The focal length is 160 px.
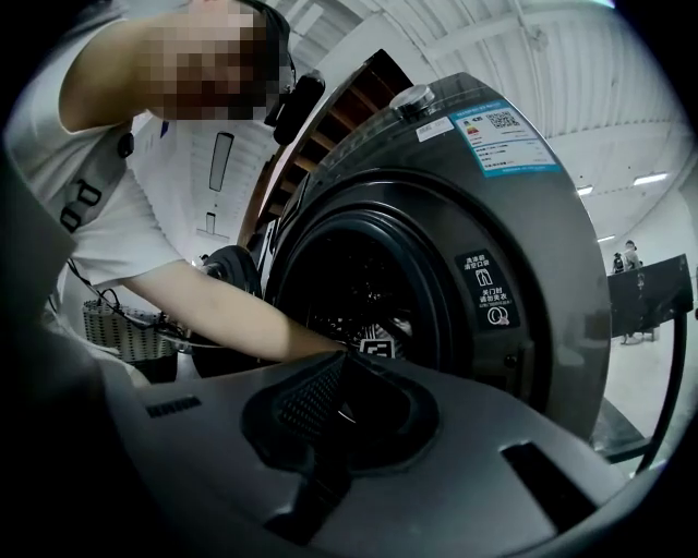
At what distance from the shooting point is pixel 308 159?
1.343 meters

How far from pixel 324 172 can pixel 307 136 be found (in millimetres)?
1332

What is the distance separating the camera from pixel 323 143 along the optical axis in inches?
47.95

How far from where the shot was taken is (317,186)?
305 millimetres

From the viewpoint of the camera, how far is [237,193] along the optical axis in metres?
2.571

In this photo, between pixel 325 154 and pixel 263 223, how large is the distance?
3.154 feet

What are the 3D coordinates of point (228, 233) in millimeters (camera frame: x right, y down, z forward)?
(-3579, -1228, 4067)

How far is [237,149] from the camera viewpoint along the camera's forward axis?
1.692 metres

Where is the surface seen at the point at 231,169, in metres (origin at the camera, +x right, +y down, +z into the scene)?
(-1.909, -1.704, 2.009)

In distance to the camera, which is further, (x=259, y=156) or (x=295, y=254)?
(x=259, y=156)

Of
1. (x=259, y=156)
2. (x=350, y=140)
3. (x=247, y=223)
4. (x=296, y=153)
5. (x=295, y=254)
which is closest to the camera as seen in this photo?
(x=350, y=140)

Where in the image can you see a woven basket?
[117, 332]

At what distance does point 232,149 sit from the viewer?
1.672 m

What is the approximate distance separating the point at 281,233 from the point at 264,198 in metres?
1.653

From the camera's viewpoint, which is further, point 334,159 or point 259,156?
point 259,156

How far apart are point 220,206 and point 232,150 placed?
1690 mm

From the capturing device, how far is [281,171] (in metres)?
1.338

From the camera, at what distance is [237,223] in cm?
358.3
